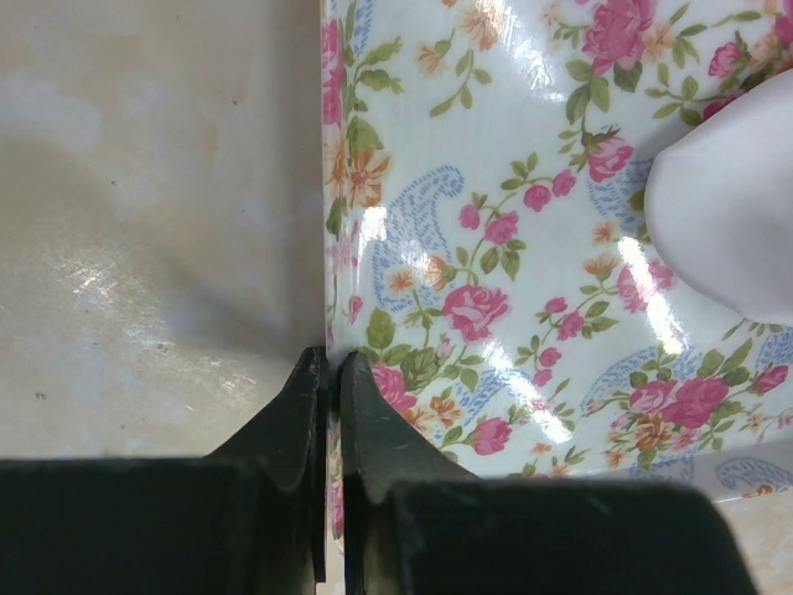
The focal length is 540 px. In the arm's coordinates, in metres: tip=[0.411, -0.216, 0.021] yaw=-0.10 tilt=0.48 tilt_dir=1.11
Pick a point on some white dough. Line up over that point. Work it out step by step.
White dough: pixel (750, 180)
Spot straight below the gripper: (332, 364)
Gap right in the image ≈ 0.104 m
Gap up in the image ≈ 0.051 m
Image right, in the arm's axes = (cos(yaw), sin(yaw)) = (cos(-0.10), sin(-0.10)) = (0.995, -0.100)
Image up, in the arm's axes = (-sin(yaw), cos(yaw)) = (0.100, 0.995)
Move = gap right × image right + gap up × image up = 0.104 × (0.995, -0.100) + 0.051 × (0.100, 0.995) = (0.109, 0.040) m
New position = tip + move = (0.411, -0.216) + (0.109, 0.040) = (0.520, -0.176) m
Distance to move = √(0.109² + 0.040²) = 0.116 m
Lined up already (within 0.02 m)? 0.116 ≥ 0.02, so no
